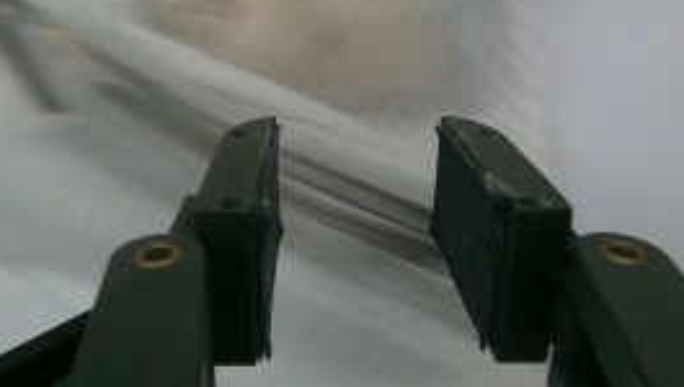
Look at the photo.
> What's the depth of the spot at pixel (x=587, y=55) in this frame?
19.9 cm.
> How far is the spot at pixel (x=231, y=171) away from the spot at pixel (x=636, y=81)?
16.0 cm.
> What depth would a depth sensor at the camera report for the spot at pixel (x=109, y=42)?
22.9 cm.
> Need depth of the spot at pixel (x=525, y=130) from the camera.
18.2 cm.
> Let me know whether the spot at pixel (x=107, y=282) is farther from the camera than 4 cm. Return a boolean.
True
